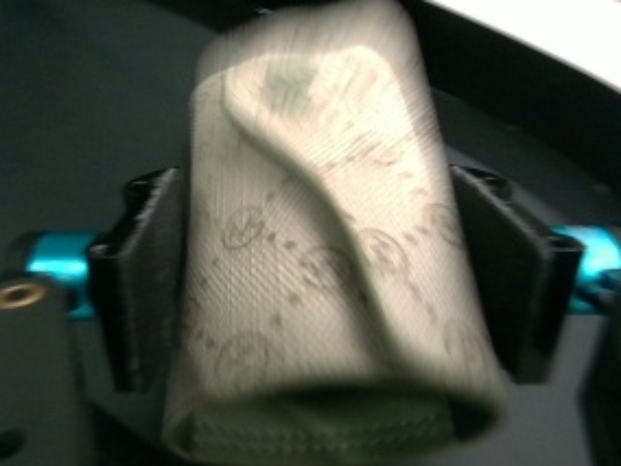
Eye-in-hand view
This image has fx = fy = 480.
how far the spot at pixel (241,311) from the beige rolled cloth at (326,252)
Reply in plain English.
Taking depth into account, the spot at pixel (241,311) and the beige rolled cloth at (326,252) are 17 mm apart.
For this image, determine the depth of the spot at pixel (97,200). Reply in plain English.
The camera sees the spot at pixel (97,200) at a depth of 133 mm.
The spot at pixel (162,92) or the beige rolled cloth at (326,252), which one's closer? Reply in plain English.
Between the beige rolled cloth at (326,252) and the spot at pixel (162,92), the one that comes first in depth is the beige rolled cloth at (326,252).
